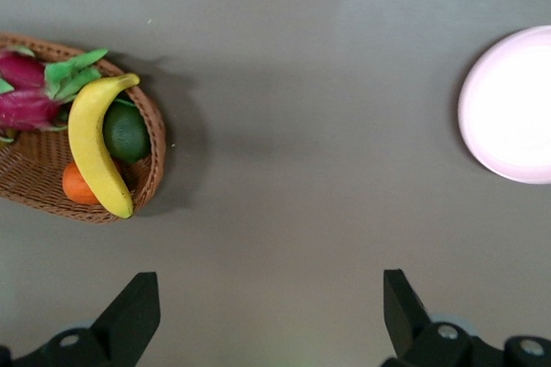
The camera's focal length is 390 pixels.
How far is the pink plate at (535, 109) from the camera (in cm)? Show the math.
Actual span ≈ 19.7 cm
Edge pixels: (534, 28), (534, 183)
Span in pixels = 183 - 28 = 155 px
Depth = focal length × actual span / span in pixels = 390 × 19.7 / 155 = 49.6 cm
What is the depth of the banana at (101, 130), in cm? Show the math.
Actual span ≈ 15.7 cm
Edge pixels: (98, 198), (105, 77)
Span in pixels = √((105 - 98)² + (198 - 77)²) = 121 px
Depth = focal length × actual span / span in pixels = 390 × 15.7 / 121 = 50.6 cm
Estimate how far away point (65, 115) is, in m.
0.515
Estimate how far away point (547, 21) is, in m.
0.462
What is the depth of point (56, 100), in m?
0.481
